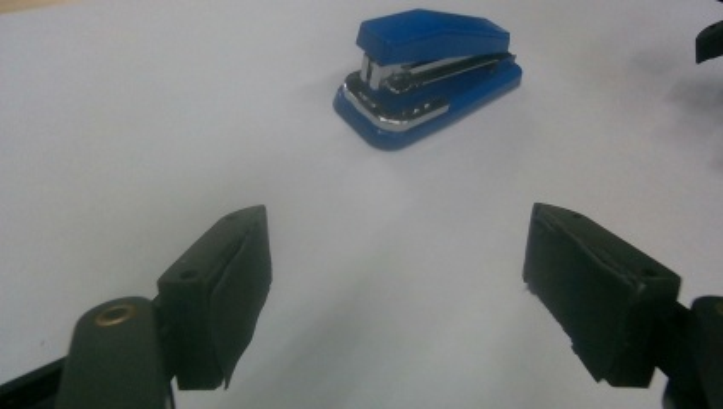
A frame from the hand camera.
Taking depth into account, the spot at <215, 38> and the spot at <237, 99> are 72 mm apart.
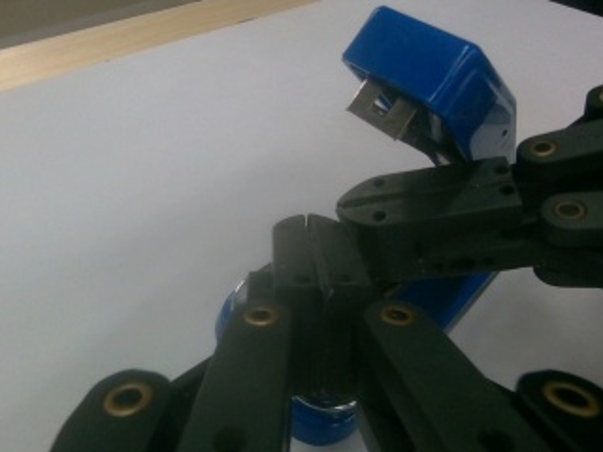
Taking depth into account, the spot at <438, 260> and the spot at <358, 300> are 40 mm apart.
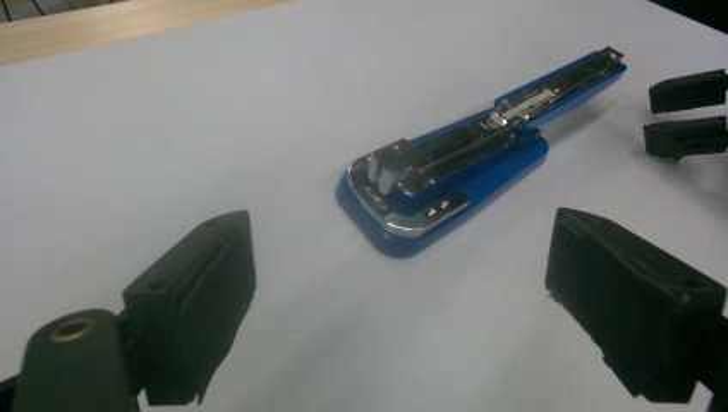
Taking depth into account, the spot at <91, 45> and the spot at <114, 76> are 81 mm apart.
